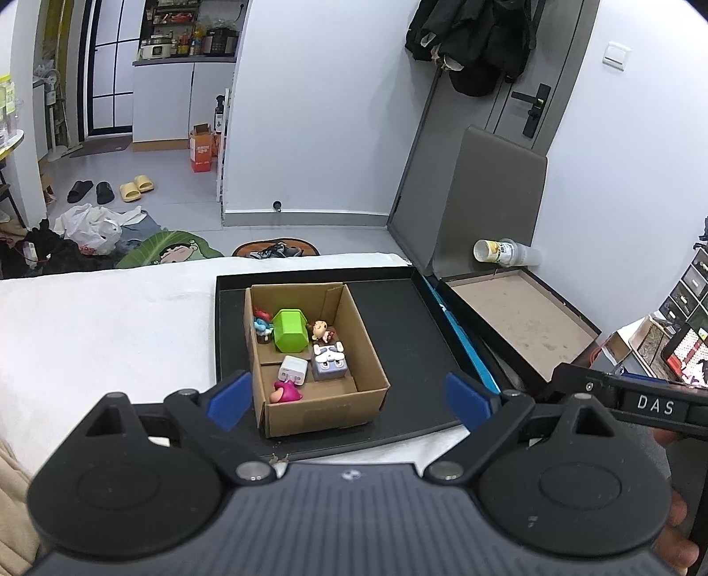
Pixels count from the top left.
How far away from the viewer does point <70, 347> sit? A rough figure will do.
40 cm
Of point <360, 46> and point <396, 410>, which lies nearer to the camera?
point <396, 410>
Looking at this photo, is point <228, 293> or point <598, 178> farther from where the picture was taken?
point <598, 178>
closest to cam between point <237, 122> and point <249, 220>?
point <237, 122>
